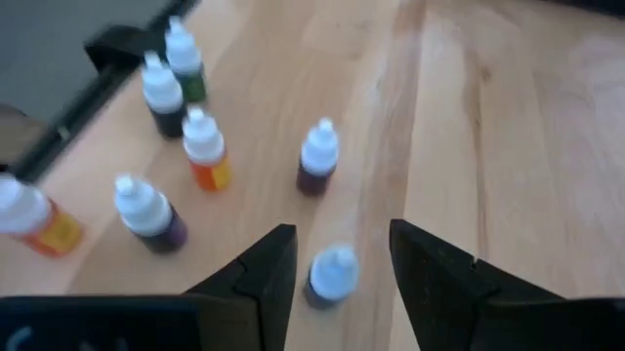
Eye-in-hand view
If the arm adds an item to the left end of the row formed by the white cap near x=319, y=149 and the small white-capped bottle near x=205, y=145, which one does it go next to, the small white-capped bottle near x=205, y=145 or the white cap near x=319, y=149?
the small white-capped bottle
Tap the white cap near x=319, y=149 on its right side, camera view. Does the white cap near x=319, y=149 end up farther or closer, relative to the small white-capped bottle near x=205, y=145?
closer
